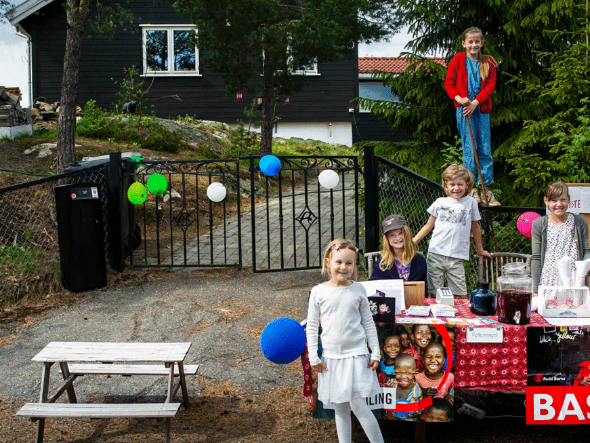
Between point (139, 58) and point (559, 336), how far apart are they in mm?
18018

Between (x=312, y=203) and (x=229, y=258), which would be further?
(x=312, y=203)

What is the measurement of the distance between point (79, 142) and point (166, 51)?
6767 millimetres

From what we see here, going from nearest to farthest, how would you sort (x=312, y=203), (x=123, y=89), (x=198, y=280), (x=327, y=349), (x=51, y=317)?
(x=327, y=349) < (x=51, y=317) < (x=198, y=280) < (x=312, y=203) < (x=123, y=89)

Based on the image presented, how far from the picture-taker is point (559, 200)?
4780 mm

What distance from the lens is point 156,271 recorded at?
27.7 feet

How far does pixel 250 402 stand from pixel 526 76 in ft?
19.0

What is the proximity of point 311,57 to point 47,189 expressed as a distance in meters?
7.00

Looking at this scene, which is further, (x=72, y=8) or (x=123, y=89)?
(x=123, y=89)

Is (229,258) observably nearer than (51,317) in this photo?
No

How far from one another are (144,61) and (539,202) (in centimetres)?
1462

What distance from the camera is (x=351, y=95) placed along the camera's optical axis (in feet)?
69.7

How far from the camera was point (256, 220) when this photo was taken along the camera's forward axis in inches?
457

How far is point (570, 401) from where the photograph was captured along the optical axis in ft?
12.6

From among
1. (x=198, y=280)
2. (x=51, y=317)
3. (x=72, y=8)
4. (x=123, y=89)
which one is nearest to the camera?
(x=51, y=317)

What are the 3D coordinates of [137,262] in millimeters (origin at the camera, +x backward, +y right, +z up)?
(-8821, -2021, -520)

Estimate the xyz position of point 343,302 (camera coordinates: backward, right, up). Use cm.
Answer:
(-360, 25, -42)

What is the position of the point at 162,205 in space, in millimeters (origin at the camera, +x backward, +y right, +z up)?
(-11548, -2225, 272)

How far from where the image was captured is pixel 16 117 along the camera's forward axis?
15.7 m

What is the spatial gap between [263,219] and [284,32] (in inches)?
149

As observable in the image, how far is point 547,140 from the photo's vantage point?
781cm

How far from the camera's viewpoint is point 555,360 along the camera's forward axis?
3.84 metres

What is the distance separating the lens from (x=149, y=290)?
7649 mm
